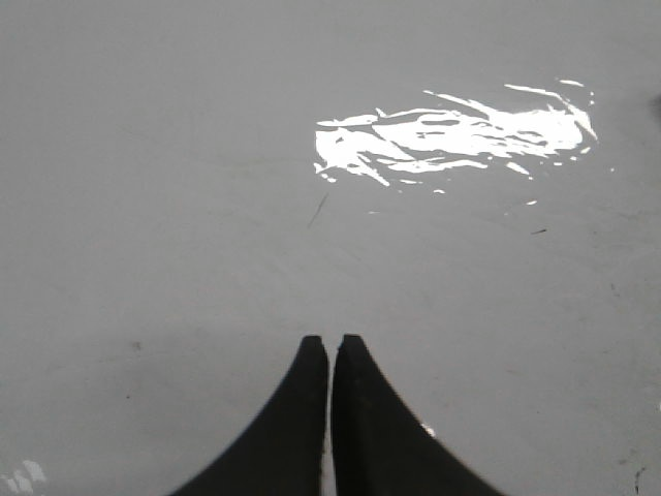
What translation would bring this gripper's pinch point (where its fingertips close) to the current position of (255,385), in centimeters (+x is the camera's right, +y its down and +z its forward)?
(-2.6, 2.3, 6.5)

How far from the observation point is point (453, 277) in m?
0.196

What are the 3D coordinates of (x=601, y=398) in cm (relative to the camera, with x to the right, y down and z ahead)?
(9.6, 6.0, 18.2)

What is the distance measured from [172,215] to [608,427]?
0.177 metres

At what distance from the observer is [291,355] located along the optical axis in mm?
185

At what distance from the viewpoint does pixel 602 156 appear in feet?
0.721

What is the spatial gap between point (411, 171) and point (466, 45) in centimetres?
7.0

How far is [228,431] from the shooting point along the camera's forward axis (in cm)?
17.6

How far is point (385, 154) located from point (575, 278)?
89 millimetres

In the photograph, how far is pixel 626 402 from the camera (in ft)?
0.595

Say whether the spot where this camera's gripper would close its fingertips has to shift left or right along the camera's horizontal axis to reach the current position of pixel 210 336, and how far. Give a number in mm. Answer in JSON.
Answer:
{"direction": "left", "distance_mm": 44}

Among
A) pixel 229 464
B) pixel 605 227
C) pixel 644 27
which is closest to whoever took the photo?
pixel 229 464

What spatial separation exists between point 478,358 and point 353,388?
0.111m

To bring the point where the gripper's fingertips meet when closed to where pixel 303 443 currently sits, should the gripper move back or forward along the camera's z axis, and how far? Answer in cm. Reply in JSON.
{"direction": "back", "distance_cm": 4.4}

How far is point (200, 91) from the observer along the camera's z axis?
0.726ft

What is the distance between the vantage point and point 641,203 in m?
0.211

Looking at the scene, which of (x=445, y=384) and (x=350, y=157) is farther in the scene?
(x=350, y=157)

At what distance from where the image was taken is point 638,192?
0.213 m

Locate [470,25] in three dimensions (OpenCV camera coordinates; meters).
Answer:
(0.065, -0.094, 0.239)

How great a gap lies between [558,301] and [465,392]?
5.0 centimetres

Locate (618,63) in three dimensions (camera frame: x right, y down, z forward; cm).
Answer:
(13.1, -7.5, 23.5)

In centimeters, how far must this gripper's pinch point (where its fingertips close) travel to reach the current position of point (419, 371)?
7.7

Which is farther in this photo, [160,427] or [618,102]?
[618,102]

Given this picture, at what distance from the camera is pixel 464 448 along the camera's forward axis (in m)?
0.176

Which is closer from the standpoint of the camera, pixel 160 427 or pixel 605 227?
pixel 160 427

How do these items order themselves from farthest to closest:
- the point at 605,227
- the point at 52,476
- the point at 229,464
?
the point at 605,227, the point at 52,476, the point at 229,464
